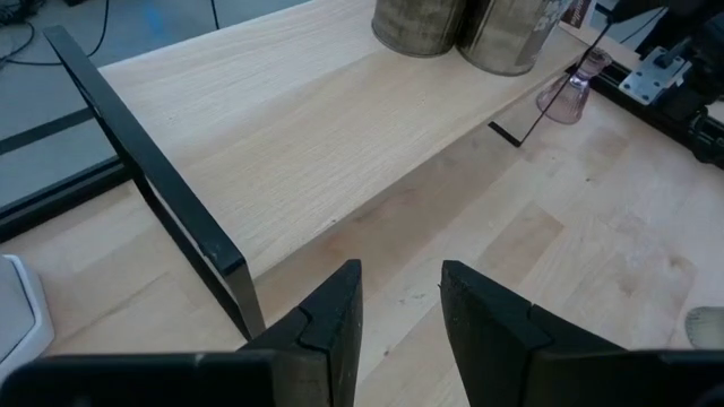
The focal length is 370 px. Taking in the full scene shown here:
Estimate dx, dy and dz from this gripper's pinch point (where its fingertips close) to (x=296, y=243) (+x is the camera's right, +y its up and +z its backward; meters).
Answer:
(-0.048, -0.001, -0.094)

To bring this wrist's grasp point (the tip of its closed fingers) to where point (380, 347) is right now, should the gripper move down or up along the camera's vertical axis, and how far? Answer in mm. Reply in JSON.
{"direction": "down", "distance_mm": 104}

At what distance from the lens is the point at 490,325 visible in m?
0.072

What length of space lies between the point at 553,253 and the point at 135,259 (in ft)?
1.389

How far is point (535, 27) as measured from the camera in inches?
10.98

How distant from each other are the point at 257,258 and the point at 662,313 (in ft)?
1.381

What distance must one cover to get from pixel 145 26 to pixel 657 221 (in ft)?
7.196

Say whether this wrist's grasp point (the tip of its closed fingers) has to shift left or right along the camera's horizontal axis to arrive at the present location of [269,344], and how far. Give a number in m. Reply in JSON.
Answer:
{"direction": "left", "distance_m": 0.026}

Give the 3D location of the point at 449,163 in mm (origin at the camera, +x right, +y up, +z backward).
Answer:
(104, 55, -451)

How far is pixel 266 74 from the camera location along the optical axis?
0.900ft

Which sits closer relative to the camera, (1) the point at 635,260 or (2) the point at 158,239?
(2) the point at 158,239

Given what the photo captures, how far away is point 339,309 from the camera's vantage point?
74mm

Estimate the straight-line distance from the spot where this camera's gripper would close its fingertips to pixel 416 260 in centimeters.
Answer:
26.9

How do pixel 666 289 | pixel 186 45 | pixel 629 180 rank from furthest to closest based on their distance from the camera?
pixel 629 180 → pixel 666 289 → pixel 186 45

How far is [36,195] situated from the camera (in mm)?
330

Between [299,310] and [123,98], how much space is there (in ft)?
0.790

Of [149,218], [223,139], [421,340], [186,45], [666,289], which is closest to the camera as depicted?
[223,139]

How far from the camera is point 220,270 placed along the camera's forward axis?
157 millimetres

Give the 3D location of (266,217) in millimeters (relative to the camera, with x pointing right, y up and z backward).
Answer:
(-56, -6, -210)

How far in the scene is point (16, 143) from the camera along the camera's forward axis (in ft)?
4.425

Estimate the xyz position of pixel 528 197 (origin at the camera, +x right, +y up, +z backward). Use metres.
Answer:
(0.197, 0.013, -0.439)

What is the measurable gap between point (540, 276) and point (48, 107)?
6.128ft

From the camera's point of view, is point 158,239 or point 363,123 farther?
point 158,239

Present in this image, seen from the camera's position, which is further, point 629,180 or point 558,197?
point 629,180

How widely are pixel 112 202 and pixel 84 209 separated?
0.080ft

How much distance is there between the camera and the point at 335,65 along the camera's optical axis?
0.291 m

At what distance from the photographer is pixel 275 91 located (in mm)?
266
